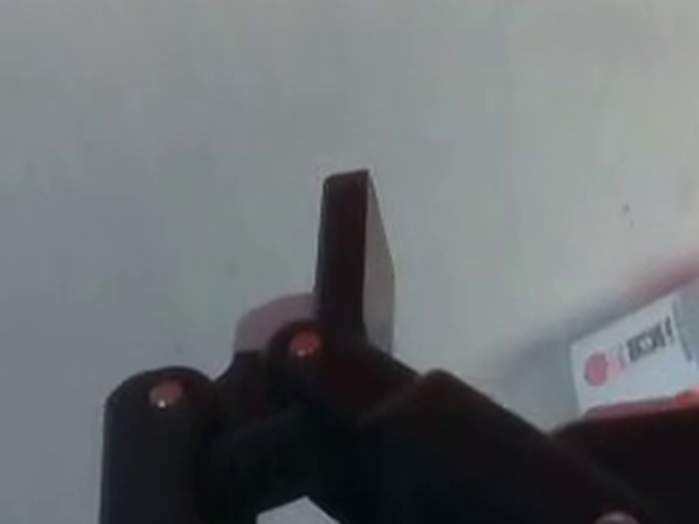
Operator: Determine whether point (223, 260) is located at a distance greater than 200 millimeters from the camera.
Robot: Yes.
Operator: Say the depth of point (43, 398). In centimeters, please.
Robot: 47.5 centimeters.
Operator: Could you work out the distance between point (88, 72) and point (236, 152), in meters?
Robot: 0.042 meters.
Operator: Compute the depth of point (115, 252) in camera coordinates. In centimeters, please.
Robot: 45.1 centimeters.
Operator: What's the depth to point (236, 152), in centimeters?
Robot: 43.4 centimeters.
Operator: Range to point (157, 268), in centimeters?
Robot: 45.3 centimeters.
